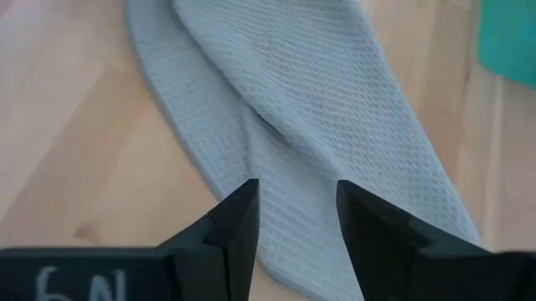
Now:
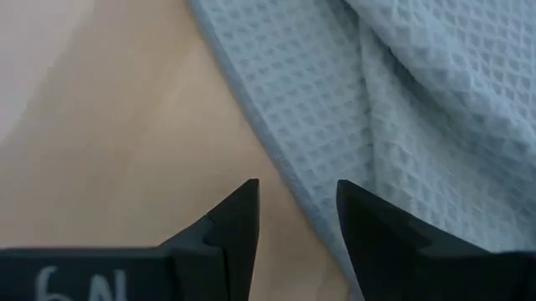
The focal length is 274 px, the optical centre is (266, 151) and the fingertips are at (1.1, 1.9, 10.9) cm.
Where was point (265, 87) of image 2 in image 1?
[190, 126]
